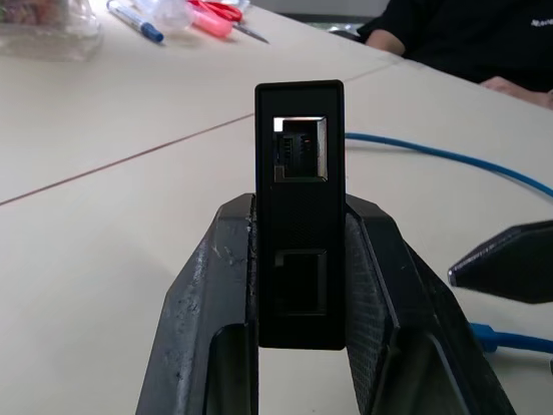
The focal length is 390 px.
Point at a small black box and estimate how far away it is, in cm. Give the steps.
Location: (299, 226)
Opposite edges: (300, 82), (300, 348)
Size in the image = 348 − 82 = 266 px
Physical size ≈ 5.5 cm
Distance from the camera = focal length × physical size / size in the image = 390 × 5.5 / 266 = 8.1 cm
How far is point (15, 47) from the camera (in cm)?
29.9
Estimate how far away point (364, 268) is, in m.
0.067
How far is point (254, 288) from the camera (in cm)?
6.4
